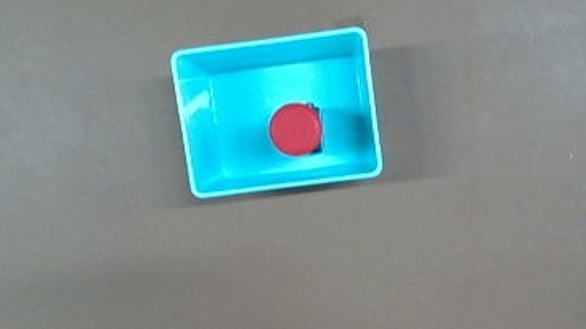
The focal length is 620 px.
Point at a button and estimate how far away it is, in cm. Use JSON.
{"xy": [297, 129], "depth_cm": 45.2}
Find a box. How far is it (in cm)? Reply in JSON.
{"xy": [203, 146], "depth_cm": 49.1}
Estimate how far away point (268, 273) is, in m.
0.548
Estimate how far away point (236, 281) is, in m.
0.549
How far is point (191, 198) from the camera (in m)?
0.539
